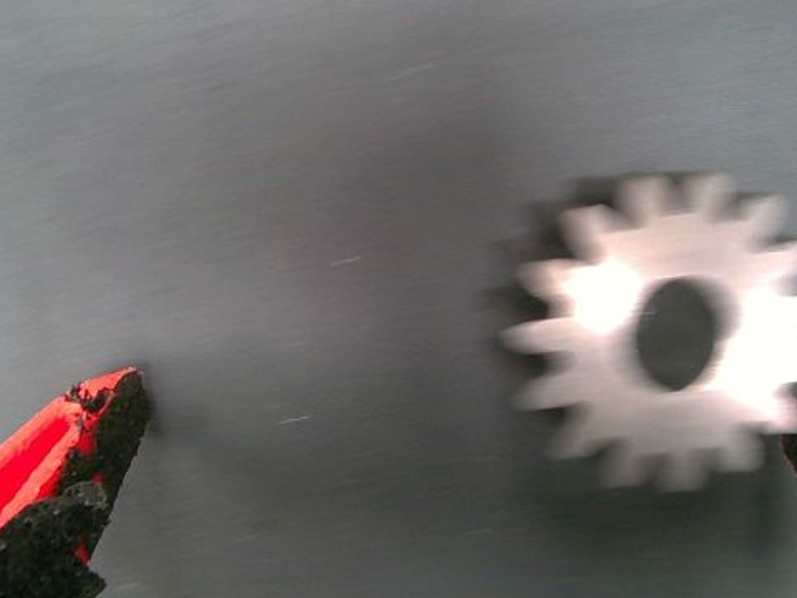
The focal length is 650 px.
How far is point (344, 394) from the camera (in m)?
0.106
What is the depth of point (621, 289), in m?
0.082
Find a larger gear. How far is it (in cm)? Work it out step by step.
Location: (708, 241)
Edge pixels: (673, 185), (673, 487)
Size in pixels = 487 - 185 = 302 px
Physical size ≈ 4.0 cm
Distance from the camera = focal length × physical size / size in pixels = 650 × 4.0 / 302 = 8.6 cm
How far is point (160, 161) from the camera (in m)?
0.099
